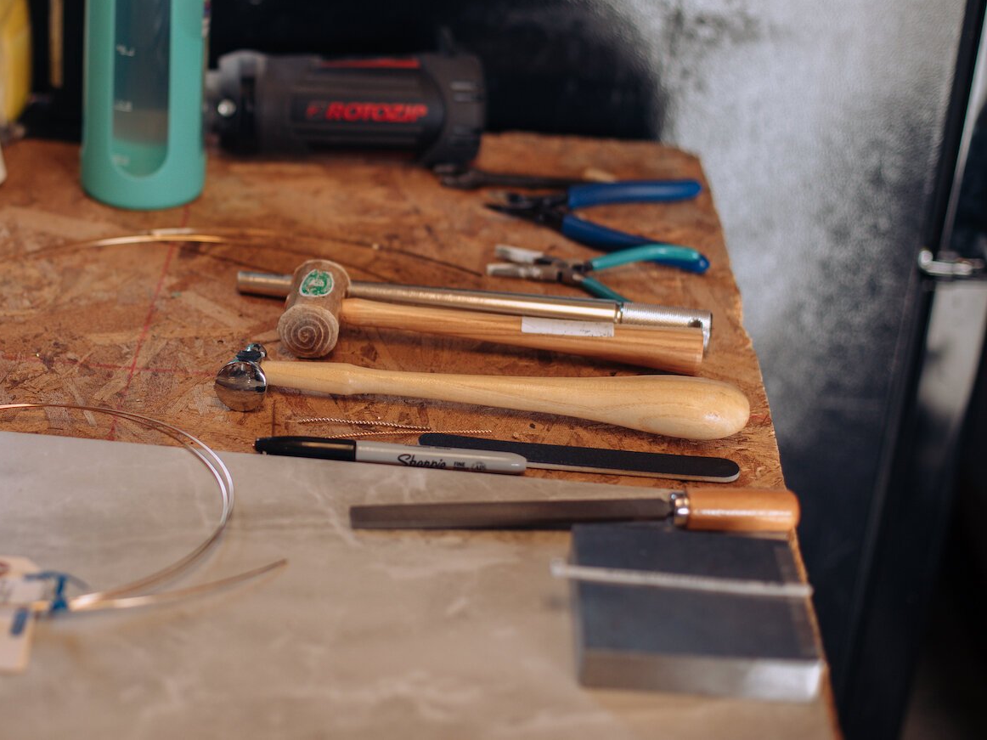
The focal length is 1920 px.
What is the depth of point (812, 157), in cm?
145.2
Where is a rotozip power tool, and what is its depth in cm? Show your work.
Location: (350, 105)
Edge pixels: (205, 98), (486, 108)
Size in pixels = √((486 - 205)² + (108 - 98)²) = 281 px
Real size ≈ 19.0 cm
Distance = focal length × real size / size in pixels = 1920 × 19.0 / 281 = 129.8 cm
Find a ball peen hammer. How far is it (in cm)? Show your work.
Location: (508, 392)
Edge pixels: (218, 372), (748, 409)
Size in pixels = √((748 - 218)² + (409 - 372)²) = 531 px
Real size ≈ 27.7 cm
Distance = focal length × real size / size in pixels = 1920 × 27.7 / 531 = 100.2 cm
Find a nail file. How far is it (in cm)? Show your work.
Location: (599, 459)
Edge pixels: (420, 440), (740, 472)
Size in pixels = √((740 - 420)² + (472 - 440)²) = 322 px
Real size ≈ 16.3 cm
Distance = focal length × real size / size in pixels = 1920 × 16.3 / 322 = 97.2 cm
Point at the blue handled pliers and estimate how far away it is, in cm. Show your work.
Location: (593, 196)
Edge pixels: (487, 205), (694, 196)
Size in pixels = √((694 - 487)² + (205 - 196)²) = 207 px
Real size ≈ 13.6 cm
Distance = focal length × real size / size in pixels = 1920 × 13.6 / 207 = 126.1 cm
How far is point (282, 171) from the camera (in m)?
1.31
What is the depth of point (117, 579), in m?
0.87
